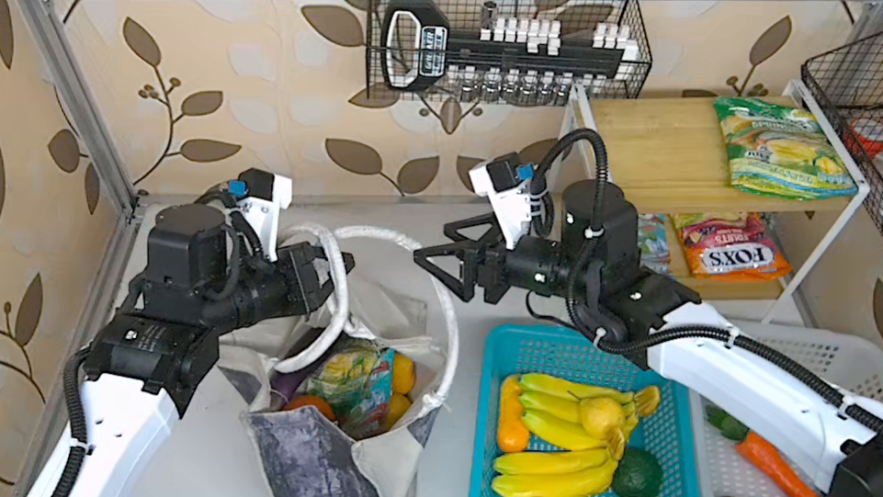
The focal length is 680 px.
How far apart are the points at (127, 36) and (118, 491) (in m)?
0.777
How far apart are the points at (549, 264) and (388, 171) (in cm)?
58.9
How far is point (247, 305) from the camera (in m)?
0.612
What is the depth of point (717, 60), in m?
1.048
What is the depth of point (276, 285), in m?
0.631
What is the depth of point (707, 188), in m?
0.784
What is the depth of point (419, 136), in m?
1.160
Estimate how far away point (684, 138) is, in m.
0.841
